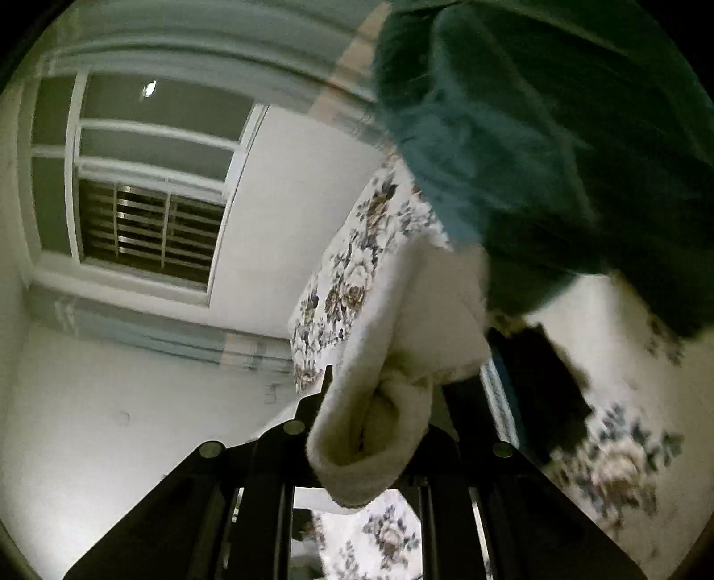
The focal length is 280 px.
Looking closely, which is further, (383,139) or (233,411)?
(233,411)

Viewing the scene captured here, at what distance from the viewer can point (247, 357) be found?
1.897 m

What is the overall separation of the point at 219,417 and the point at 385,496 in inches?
69.03

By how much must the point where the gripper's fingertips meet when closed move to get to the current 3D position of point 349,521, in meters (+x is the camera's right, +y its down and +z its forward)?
(-0.012, 0.536, 0.425)

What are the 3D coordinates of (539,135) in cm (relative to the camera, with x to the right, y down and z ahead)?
(15.5, -14.0, 15.8)

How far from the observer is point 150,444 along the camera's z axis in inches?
52.30

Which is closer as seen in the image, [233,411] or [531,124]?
[531,124]

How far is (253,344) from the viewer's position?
1.849 metres

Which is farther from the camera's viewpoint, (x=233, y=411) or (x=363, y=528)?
(x=233, y=411)

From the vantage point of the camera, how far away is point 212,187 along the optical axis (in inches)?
40.99

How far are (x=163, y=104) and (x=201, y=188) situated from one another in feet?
1.518

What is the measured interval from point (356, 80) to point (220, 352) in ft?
6.077

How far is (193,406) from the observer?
5.604 feet

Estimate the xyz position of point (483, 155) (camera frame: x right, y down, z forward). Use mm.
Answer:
(126, -144, 217)

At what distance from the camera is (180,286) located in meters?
1.508

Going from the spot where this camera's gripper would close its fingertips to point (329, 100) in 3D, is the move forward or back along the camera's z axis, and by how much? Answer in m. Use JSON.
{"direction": "forward", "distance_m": 0.568}

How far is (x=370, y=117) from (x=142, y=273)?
64.43 inches

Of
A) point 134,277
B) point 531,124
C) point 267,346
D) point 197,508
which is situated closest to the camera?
point 197,508

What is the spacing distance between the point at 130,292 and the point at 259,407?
133.2 cm

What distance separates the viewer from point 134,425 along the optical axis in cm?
132.4

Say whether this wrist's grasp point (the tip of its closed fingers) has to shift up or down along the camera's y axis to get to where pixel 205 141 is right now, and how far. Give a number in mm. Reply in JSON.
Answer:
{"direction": "up", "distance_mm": 709}

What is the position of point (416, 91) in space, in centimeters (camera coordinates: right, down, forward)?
(7.5, -25.6, 25.3)

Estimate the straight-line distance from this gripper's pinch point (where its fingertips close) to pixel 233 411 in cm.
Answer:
213.3

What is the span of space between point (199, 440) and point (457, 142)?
2.155 meters

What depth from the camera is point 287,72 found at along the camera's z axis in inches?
23.80

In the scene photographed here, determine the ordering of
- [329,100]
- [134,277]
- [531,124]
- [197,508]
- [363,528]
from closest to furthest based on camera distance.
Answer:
[197,508]
[531,124]
[363,528]
[329,100]
[134,277]

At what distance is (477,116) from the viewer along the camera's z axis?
0.643ft
